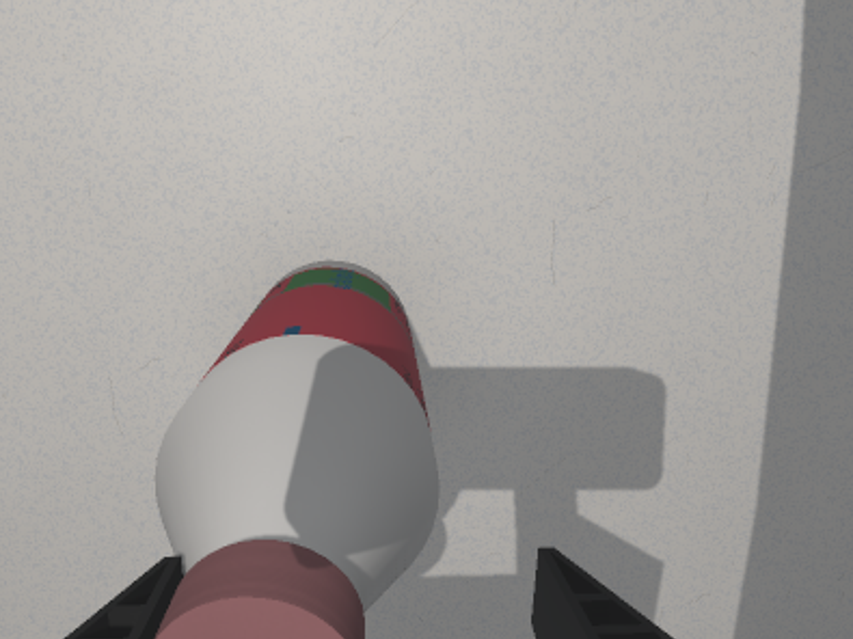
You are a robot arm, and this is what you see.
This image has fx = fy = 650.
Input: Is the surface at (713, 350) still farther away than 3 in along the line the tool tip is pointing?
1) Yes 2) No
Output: 1)
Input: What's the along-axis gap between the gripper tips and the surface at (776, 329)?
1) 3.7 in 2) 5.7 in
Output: 2)
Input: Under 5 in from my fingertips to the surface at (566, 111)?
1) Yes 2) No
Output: 2)
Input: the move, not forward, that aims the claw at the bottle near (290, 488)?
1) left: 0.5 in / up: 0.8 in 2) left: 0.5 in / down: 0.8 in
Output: 1)
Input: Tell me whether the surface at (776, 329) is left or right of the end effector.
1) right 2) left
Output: 1)
